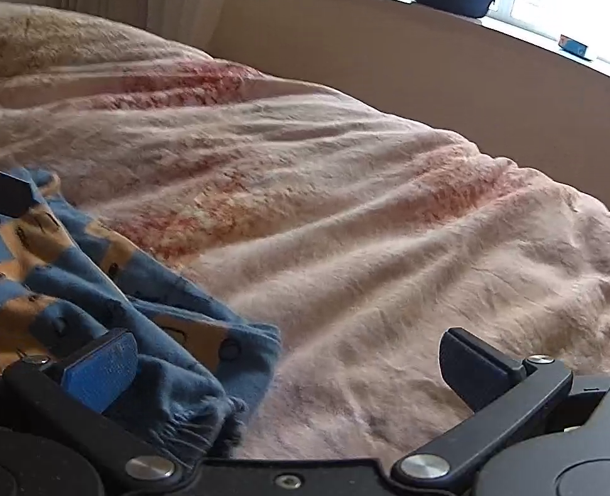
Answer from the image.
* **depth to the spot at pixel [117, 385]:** 111 millimeters.
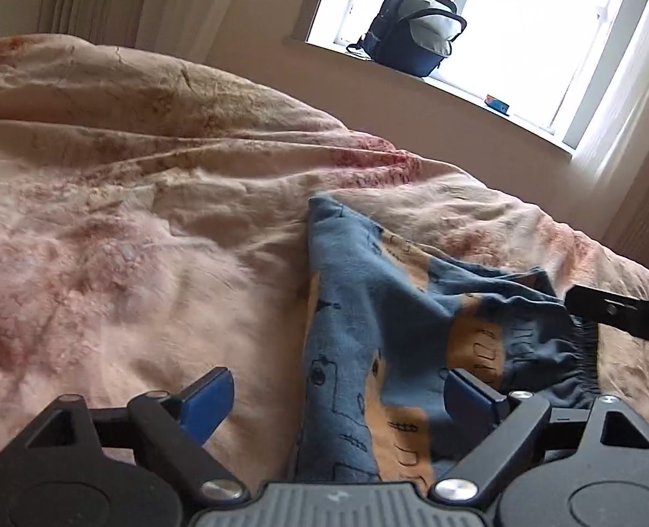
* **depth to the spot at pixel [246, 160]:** 342 millimeters.
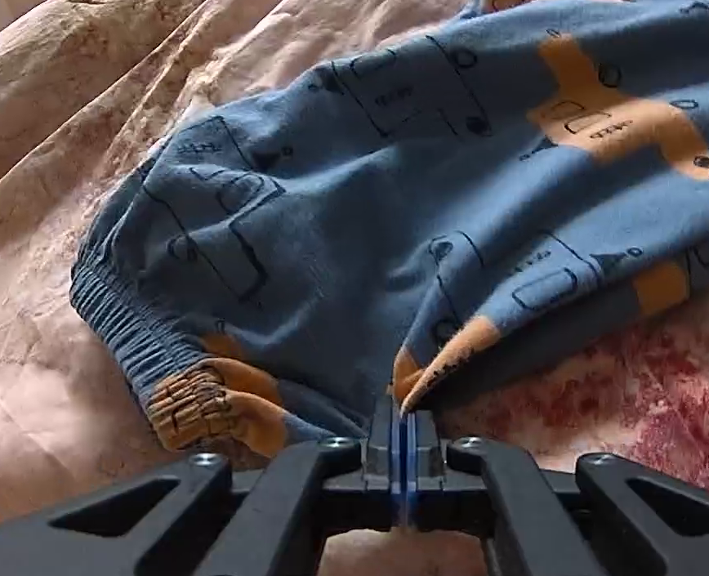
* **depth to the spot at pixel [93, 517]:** 76 millimeters.
